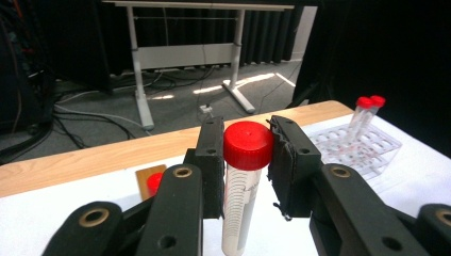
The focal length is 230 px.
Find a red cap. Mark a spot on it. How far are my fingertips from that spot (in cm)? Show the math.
Where the fingertips would meet: at (245, 143), depth ≈ 11.4 cm
Red cap: at (246, 145), depth ≈ 8.1 cm
Forward = object depth − fingertip depth = 8.1 − 11.4 = -3.3 cm
Right of the fingertips ≈ -0.2 cm
Down from the fingertips ≈ -0.1 cm
Straight-line distance = √(forward² + right² + down²) = √((-3.3)² + (-0.2)² + (-0.1)²) = 3.3 cm
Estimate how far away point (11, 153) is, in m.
1.167
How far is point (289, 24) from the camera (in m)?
2.432
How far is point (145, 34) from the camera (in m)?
1.826
